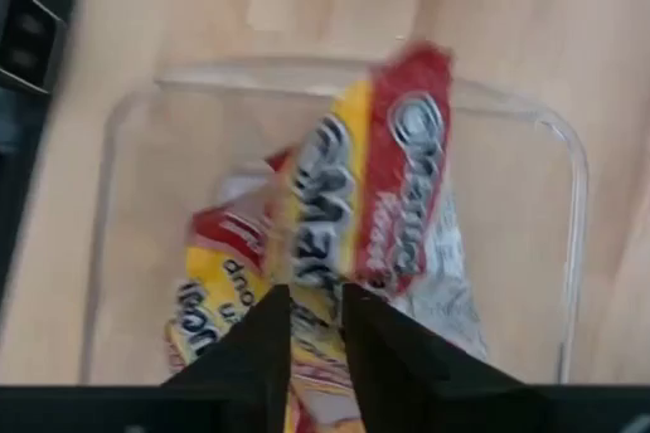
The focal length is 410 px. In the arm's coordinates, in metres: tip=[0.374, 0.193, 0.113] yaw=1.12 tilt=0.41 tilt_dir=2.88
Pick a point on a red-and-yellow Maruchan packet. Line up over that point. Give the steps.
Red-and-yellow Maruchan packet: at (367, 208)
Going straight down, the gripper lands at: (319, 271)
Gap right in the image ≈ 0.011 m
Gap up in the image ≈ 0.024 m
Image right, in the arm's axes = (cos(yaw), sin(yaw)) = (cos(1.12), sin(1.12)) = (0.436, 0.900)
Image up, in the arm's axes = (-sin(yaw), cos(yaw)) = (-0.900, 0.436)
Move = gap right × image right + gap up × image up = 0.011 × (0.436, 0.900) + 0.024 × (-0.900, 0.436) = (-0.017, 0.020) m
Target = tip + move = (0.374, 0.193) + (-0.017, 0.020) = (0.357, 0.213) m
Length of the move = √((-0.017)² + 0.020²) = 0.026 m
Lined up before the move (within 0.02 m)? 0.026 ≥ 0.02, so no
